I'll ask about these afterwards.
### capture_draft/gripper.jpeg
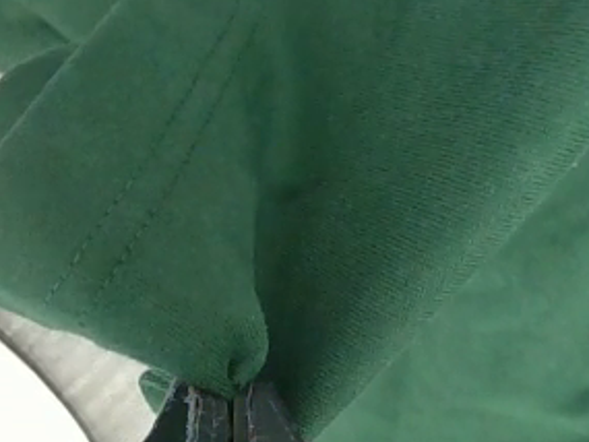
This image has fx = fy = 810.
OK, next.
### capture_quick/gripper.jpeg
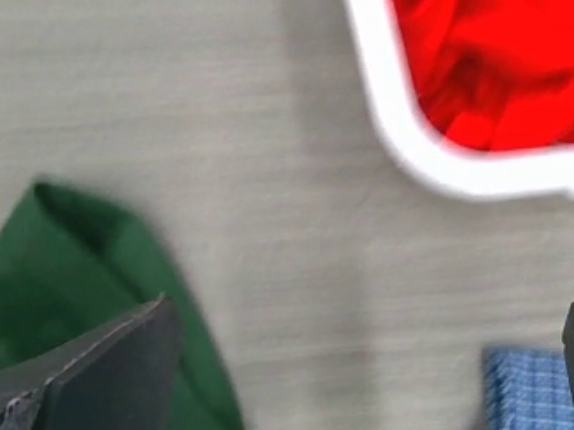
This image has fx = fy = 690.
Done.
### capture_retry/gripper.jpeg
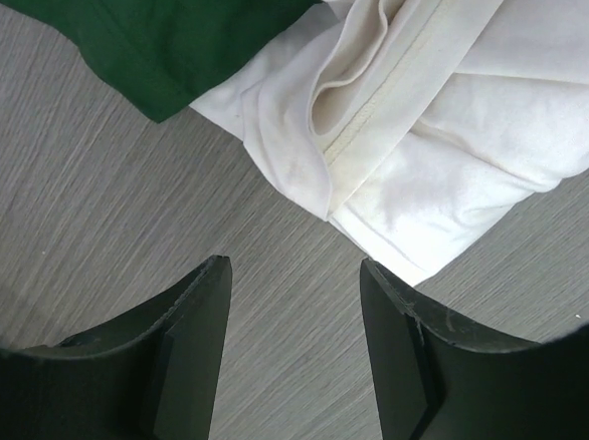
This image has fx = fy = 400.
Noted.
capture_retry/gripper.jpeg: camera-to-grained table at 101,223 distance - 286 mm
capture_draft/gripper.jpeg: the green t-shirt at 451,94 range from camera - 152 mm
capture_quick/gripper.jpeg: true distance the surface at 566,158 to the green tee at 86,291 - 200 mm
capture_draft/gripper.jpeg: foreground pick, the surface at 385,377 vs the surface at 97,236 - The surface at 97,236
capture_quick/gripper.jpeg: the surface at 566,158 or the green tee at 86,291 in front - The surface at 566,158
